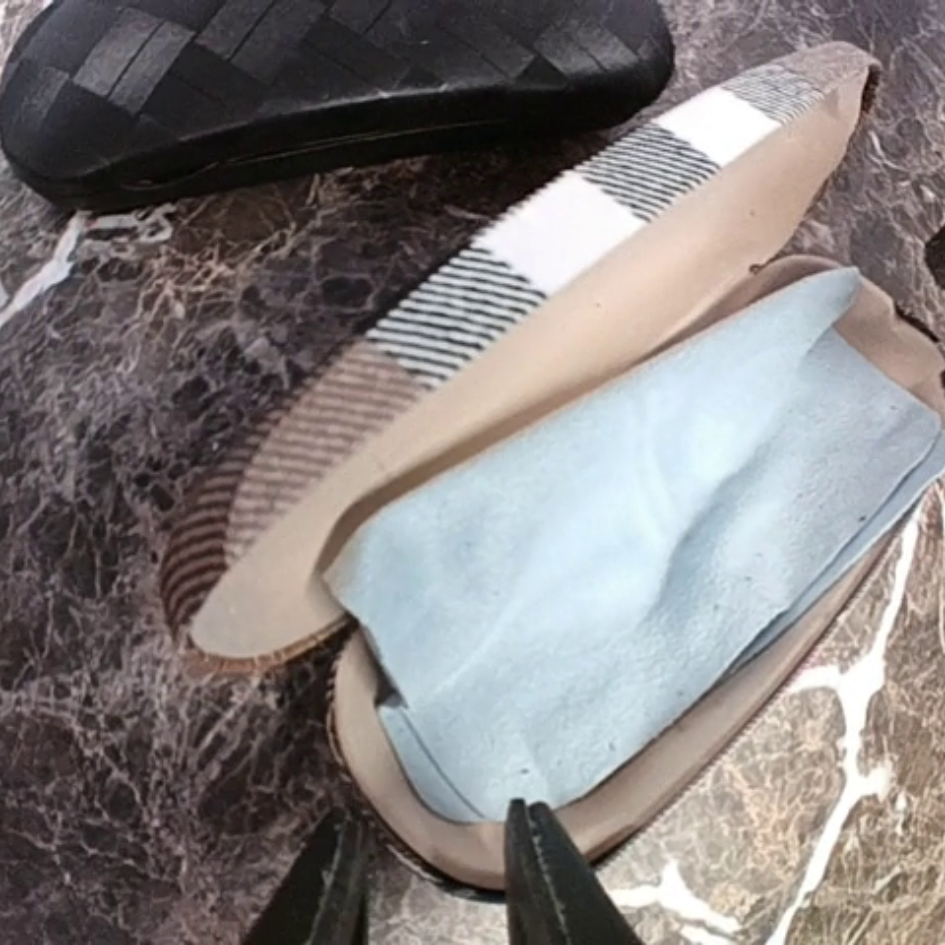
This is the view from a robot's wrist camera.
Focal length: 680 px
The gripper's remaining advance to be level with the black woven case seen at (134,103) is 0.069 metres.
The gripper's remaining advance to be level with the light blue cloth seen at (550,599) is 0.034 metres.
In the eye-in-hand camera, the up/down gap between the gripper's aim and the black woven case seen at (134,103) is 0.109 metres up.
To be in line with the black woven case seen at (134,103), the fingertips should slide 0.060 metres to the left.
To line up with the light blue cloth seen at (550,599), the gripper must shift right.
In the eye-in-hand camera, the up/down gap between the gripper's aim and the light blue cloth seen at (550,599) is 0.020 metres up.
